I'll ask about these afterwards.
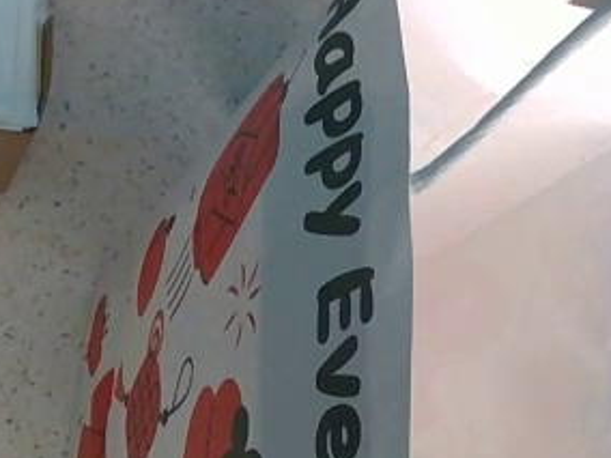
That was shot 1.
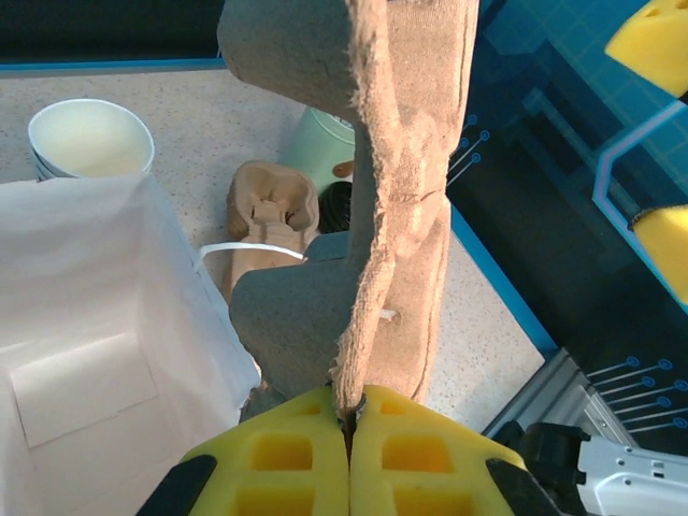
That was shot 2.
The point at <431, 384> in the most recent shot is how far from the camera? about 581mm
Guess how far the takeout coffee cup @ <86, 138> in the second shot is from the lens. about 352mm
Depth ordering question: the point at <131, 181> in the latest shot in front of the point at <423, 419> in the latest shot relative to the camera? nope
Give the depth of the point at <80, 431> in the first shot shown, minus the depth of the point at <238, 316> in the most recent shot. 240mm
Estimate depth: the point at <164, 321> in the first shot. about 245mm
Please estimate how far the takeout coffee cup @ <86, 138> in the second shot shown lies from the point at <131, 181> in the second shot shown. about 162mm
